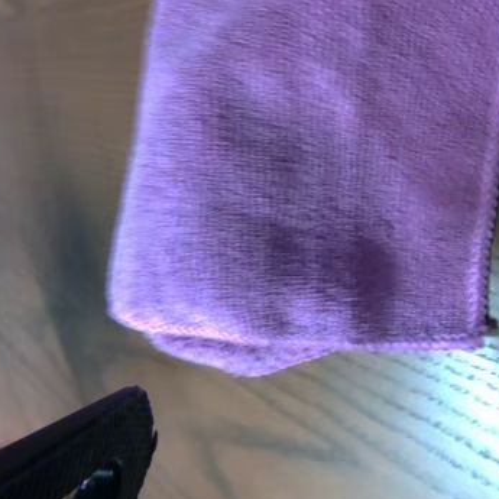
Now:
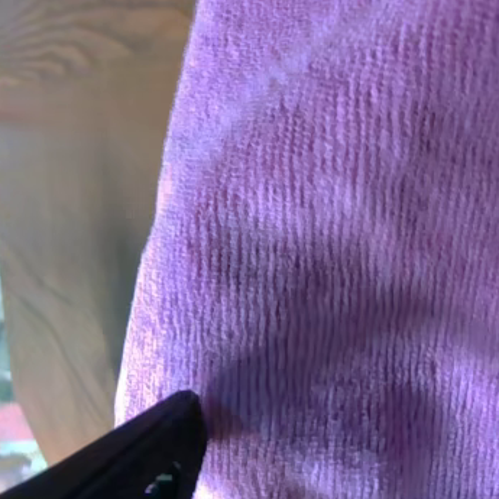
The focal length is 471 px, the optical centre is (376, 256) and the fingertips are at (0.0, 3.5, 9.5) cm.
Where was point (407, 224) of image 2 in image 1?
[368, 106]
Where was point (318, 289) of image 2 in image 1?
[301, 160]
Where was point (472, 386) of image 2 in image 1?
[422, 240]
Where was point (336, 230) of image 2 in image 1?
[314, 111]
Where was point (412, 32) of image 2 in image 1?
out of view
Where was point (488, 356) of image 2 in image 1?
[432, 212]
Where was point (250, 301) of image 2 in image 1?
[250, 166]
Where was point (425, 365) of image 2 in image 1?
[385, 227]
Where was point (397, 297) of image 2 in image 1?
[361, 169]
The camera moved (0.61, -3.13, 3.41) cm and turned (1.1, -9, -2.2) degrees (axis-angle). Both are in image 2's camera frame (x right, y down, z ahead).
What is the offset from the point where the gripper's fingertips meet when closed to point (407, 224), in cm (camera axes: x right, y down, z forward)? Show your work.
In image 1: (368, 106)
Lens distortion: small
Without the rotation = (368, 106) rotated by (-1.1, 9, 2.2) degrees = (448, 116)
Parallax in y = 116 − 224 = -108 px
Pixels from centre = 116 − 256 = -140 px
Depth = (focal length × move down − pixels from centre × move ahead) / parallax = (471 × (-3.13) − (-140) × 3.41) / (-108) = (-1474.23 − (-477.4)) / (-108) = -996.83 / (-108) = 9.2 cm
Right of the camera = (x − centre x) × depth / focal length = (407 − 376) × 9.2 / 471 = 0.6 cm
Down from the camera = (y − centre y) × depth / focal length = (224 − 256) × 9.2 / 471 = -0.6 cm
Offset = (right, down, depth) − fingertips = (0.6, -0.6, 9.2) − (0.0, 3.5, 9.5) = (0.6, -4.1, -0.3) cm
Between the fingers? no
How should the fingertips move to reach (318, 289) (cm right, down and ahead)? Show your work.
In image 1: (301, 160)
Lens distortion: small
Without the rotation = (301, 160) rotated by (-1.1, 9, 2.2) degrees = (379, 169)
Parallax in y = 169 − 289 = -120 px
Pixels from centre = 169 − 256 = -87 px
Depth = (focal length × move down − pixels from centre × move ahead) / parallax = (471 × (-3.13) − (-87) × 3.41) / (-120) = (-1474.23 − (-296.67)) / (-120) = -1177.56 / (-120) = 9.8 cm
Right of the camera = (x − centre x) × depth / focal length = (318 − 376) × 9.8 / 471 = -1.2 cm
Down from the camera = (y − centre y) × depth / focal length = (289 − 256) × 9.8 / 471 = 0.7 cm
Offset = (right, down, depth) − fingertips = (-1.2, 0.7, 9.8) − (0.0, 3.5, 9.5) = (-1.2, -2.8, 0.3) cm
Between the fingers? no
